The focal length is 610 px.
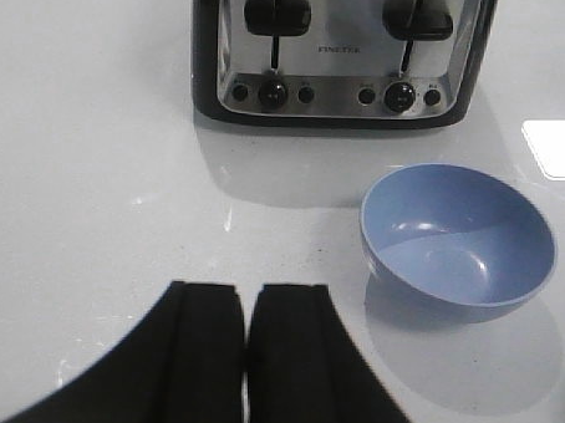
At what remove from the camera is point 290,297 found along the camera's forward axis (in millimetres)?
110

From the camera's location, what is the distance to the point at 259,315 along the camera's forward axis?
105mm

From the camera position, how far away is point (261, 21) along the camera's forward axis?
49.0 cm

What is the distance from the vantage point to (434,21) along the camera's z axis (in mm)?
499

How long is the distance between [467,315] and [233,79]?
0.928 ft

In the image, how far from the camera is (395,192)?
0.480 meters

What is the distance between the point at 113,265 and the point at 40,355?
0.085 metres

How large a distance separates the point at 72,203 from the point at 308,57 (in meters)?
0.239

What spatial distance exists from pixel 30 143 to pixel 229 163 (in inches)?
7.41

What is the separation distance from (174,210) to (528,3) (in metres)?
0.554

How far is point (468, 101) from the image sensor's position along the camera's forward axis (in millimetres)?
576

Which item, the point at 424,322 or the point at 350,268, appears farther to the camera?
the point at 350,268

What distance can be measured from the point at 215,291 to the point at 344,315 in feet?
1.148

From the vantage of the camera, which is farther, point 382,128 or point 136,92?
point 136,92

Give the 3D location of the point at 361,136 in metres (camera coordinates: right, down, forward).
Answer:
(0.076, -0.073, 0.591)

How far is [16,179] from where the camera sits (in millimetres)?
526

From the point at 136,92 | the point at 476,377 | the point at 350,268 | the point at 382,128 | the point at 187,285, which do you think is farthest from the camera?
the point at 136,92

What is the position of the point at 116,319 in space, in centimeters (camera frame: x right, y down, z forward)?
(-11.9, 7.7, 43.7)

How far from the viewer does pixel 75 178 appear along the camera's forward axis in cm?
53.1

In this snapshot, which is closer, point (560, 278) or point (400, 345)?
point (400, 345)

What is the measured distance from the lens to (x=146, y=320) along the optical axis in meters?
0.098

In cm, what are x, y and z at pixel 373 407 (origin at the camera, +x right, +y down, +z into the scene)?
(1.2, 2.6, 8.2)

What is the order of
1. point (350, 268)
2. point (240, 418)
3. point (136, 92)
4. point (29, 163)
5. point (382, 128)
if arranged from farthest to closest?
1. point (136, 92)
2. point (382, 128)
3. point (29, 163)
4. point (350, 268)
5. point (240, 418)
